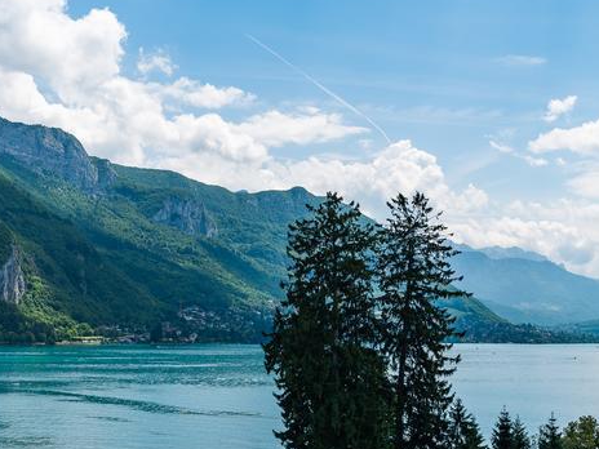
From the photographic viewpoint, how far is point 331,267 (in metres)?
42.5

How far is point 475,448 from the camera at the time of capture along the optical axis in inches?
1780

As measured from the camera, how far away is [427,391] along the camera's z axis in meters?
44.9

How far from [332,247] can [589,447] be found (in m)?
35.1

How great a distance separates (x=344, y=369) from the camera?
4158 cm

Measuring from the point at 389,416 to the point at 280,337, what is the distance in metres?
7.76

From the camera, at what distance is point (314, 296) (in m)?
41.9

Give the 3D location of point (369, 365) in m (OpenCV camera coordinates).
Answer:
(3.92, 8.00, 42.34)

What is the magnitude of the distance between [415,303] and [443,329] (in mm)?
2255

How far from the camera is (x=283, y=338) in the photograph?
41.6 meters

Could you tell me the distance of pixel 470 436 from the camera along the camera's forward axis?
4486 cm

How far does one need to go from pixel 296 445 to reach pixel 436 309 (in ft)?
37.2

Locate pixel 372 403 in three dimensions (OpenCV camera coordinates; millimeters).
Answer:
(4007, 9952, 41654)

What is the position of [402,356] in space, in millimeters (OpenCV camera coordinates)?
(6039, 7908, 44736)

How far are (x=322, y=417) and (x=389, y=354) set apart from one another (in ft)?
22.7

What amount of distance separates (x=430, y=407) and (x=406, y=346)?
3.98 m

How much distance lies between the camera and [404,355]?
44743 mm

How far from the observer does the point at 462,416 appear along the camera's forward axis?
45.6 meters
